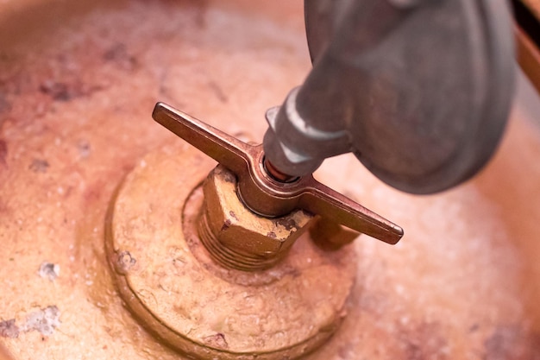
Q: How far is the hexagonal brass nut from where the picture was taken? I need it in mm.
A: 269 mm
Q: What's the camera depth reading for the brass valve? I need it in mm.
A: 261 mm
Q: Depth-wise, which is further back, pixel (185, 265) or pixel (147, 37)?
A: pixel (147, 37)
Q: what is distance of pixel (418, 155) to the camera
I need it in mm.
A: 216 mm
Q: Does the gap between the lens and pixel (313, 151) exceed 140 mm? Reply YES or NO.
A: YES
